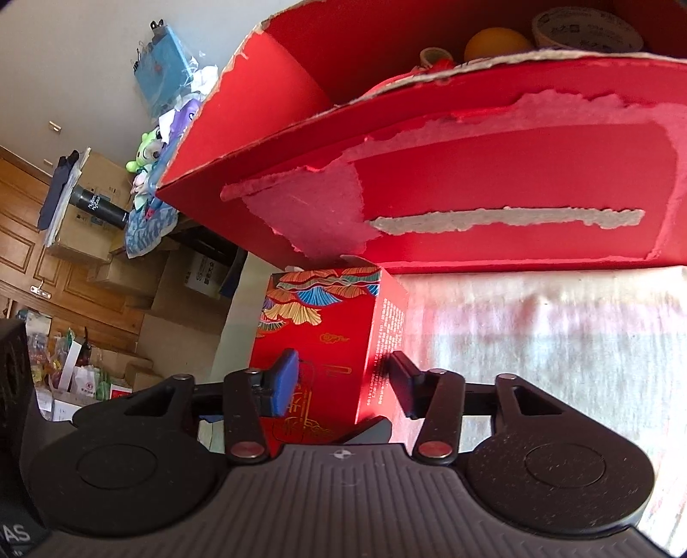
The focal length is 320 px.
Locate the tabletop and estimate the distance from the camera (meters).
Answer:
(536, 321), 0.165 meters

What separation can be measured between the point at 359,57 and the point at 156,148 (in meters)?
0.606

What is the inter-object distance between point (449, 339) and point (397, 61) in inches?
8.82

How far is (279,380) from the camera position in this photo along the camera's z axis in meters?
0.104

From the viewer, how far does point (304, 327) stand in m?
0.145

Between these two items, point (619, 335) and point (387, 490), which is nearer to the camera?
point (387, 490)

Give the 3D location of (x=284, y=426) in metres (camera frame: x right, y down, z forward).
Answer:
(-0.028, 0.063, 0.131)

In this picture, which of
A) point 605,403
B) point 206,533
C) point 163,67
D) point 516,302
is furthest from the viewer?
point 163,67

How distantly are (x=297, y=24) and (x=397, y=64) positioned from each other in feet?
0.302

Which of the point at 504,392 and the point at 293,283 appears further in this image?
the point at 293,283

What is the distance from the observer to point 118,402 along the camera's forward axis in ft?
0.209

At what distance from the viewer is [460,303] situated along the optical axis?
0.640 ft

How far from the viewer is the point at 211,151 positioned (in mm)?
177

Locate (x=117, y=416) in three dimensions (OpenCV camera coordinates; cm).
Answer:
(-5.5, 3.1, 5.7)

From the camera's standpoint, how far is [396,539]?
0.035 meters

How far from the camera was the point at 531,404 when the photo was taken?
0.240ft

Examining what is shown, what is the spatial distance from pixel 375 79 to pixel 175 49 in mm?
603

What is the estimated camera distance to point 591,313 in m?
0.146
